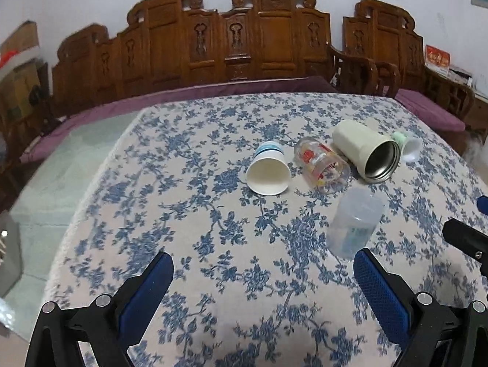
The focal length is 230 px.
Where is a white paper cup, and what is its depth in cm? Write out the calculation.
Location: (267, 173)
Edge pixels: (252, 161), (290, 179)
Span in pixels = √((290 − 252)² + (179 − 161)²) = 42 px
Physical span ≈ 6.6 cm
Depth = focal length × physical span / span in pixels = 230 × 6.6 / 42 = 36.1 cm
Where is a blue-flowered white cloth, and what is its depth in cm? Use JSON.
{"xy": [261, 314], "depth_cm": 23.0}
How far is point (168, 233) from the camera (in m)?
0.316
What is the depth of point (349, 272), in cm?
26.6
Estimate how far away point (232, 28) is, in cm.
111.8
